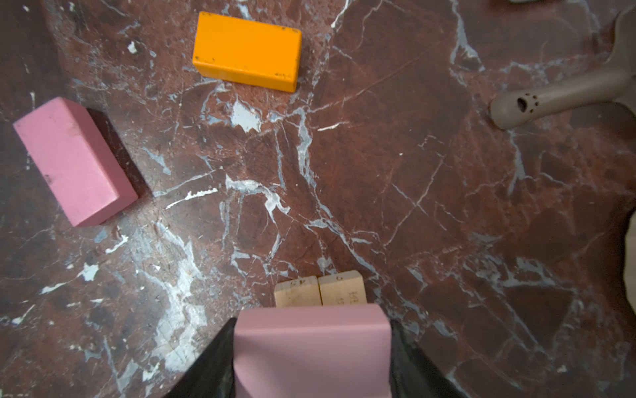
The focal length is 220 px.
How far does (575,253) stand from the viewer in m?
0.15

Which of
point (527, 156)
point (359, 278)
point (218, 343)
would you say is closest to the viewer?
point (218, 343)

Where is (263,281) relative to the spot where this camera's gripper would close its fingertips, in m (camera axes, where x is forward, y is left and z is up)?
(0.042, 0.027, 0.005)

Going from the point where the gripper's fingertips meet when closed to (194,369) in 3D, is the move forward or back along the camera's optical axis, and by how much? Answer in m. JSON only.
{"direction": "back", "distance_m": 0.027}

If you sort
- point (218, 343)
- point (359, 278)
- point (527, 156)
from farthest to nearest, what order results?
1. point (527, 156)
2. point (359, 278)
3. point (218, 343)

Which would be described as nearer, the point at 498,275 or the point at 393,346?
the point at 393,346

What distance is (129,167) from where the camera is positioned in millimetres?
134

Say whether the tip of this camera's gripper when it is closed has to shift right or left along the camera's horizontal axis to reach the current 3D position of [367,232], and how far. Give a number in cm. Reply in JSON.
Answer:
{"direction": "right", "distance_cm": 3.7}

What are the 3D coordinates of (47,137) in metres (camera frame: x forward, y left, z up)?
(0.118, 0.138, 0.032)

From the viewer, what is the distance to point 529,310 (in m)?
0.14

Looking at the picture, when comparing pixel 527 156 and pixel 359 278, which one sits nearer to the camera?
pixel 359 278

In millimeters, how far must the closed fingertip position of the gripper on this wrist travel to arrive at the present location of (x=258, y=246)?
57

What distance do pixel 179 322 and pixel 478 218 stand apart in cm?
19.5

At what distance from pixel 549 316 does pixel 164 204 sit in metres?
0.25

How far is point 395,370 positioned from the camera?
81 millimetres

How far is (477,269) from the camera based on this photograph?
5.63 inches

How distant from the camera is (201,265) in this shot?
134mm

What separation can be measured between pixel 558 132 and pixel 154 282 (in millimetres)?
272

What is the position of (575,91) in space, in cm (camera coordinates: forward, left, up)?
(14.0, -16.6, 6.4)

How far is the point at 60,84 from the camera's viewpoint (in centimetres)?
13.3

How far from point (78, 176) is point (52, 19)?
97mm

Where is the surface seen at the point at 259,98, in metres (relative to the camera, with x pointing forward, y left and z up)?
(0.139, 0.031, 0.059)

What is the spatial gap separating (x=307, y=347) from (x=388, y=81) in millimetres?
145

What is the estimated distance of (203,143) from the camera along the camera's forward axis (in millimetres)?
137

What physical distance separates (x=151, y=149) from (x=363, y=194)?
131mm

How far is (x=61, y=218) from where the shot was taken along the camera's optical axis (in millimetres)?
131
